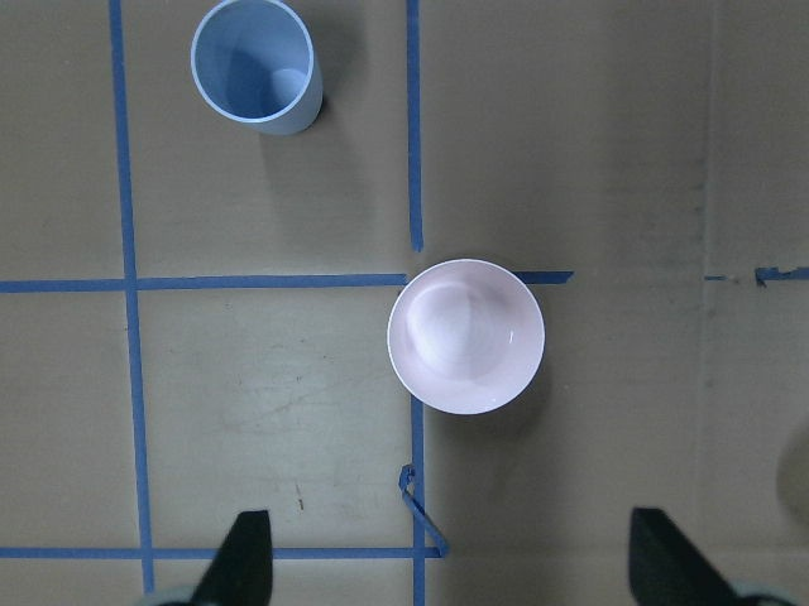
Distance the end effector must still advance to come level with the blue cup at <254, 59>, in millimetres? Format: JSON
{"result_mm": 305}
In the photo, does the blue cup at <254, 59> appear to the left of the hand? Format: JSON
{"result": true}
